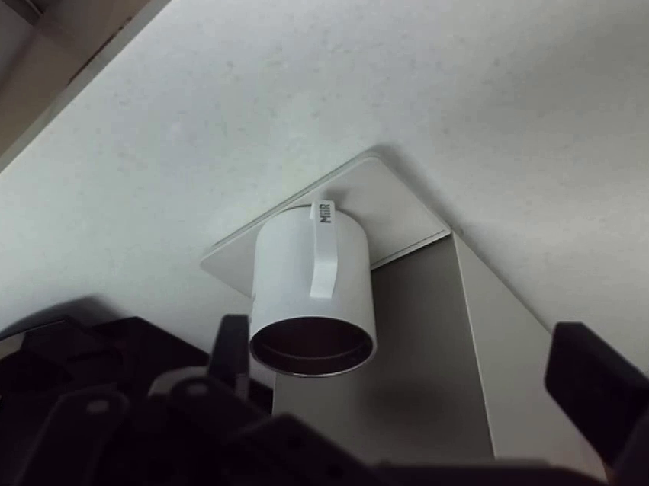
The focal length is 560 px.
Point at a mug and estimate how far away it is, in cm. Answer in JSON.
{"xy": [290, 263], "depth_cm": 36.4}
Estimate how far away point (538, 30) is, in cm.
31.5
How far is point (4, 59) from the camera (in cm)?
105.1
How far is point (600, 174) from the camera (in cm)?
39.5
